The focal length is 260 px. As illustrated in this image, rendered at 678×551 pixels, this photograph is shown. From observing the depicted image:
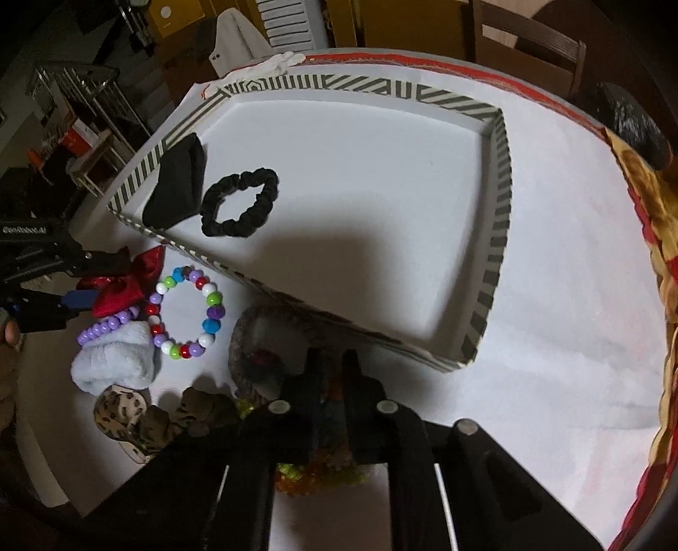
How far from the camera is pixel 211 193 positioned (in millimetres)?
179

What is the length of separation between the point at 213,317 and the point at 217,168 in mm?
153

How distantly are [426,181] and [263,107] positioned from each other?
0.223m

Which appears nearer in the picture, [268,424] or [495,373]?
[268,424]

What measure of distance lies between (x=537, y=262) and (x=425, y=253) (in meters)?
0.085

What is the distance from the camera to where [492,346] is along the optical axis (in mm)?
121

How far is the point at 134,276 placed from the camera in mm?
152

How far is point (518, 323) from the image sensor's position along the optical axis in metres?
0.123

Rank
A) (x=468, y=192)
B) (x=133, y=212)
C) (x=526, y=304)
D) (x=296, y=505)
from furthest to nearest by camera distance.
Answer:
(x=133, y=212), (x=468, y=192), (x=526, y=304), (x=296, y=505)

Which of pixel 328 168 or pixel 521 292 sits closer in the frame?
pixel 521 292

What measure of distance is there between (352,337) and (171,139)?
0.291 metres

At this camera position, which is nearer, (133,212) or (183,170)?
(183,170)

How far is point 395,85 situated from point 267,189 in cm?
16.1

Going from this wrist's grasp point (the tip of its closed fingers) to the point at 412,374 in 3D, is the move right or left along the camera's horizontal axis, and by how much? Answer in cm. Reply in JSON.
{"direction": "right", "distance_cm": 4.3}

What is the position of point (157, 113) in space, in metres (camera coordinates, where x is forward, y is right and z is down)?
(1.532, -1.510, -1.573)

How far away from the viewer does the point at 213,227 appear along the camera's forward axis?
0.172 metres

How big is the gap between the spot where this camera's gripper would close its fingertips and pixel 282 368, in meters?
0.026

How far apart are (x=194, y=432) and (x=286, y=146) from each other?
22.6 cm

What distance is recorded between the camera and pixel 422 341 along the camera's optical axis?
0.128m

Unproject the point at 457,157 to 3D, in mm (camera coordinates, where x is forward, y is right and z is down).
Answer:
(173, 106, -108)

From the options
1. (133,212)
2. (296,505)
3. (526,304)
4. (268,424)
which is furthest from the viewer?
(133,212)

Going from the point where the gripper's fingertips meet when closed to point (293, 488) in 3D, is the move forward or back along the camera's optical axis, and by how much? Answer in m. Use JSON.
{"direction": "back", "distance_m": 0.028}

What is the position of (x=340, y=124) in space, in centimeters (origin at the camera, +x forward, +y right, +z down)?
(20.9, 1.2, -15.6)

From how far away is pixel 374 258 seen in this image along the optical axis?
0.150 meters

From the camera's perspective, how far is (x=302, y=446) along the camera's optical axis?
0.061m

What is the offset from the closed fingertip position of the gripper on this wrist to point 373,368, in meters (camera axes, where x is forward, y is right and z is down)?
(0.000, 0.023, 0.005)

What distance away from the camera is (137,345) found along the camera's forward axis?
0.132m
